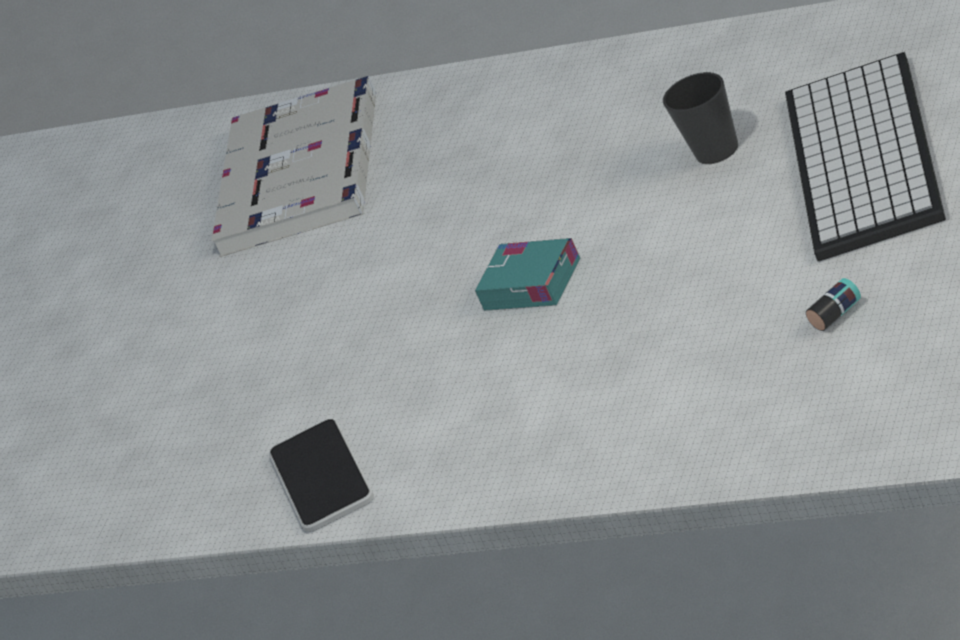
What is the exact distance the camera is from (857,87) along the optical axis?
3723 mm

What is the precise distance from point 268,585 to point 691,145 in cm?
114.2

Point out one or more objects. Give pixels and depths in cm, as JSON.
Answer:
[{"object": "battery", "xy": [833, 304], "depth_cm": 343.5}, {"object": "keyboard", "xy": [863, 157], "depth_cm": 362.4}]

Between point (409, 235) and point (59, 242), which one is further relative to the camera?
point (59, 242)

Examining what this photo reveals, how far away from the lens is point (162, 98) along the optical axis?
575.2 centimetres

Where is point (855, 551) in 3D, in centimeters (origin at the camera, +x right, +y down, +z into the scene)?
(43.7, 26.9, 426.0)

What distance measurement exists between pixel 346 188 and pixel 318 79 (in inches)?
67.32

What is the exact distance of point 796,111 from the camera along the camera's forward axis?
147.04 inches

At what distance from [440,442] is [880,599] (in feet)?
2.750

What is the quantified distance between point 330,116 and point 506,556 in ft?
2.315

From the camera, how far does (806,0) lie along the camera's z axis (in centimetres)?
527.0

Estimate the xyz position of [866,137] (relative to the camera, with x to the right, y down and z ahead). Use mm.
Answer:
(385, -182, 3645)

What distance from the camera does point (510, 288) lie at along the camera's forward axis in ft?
11.971

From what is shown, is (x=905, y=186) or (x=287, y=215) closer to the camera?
(x=905, y=186)

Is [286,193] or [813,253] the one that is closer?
[813,253]

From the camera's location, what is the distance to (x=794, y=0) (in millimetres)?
5283

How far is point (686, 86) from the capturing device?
12.290ft

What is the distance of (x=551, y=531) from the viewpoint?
337.7 centimetres
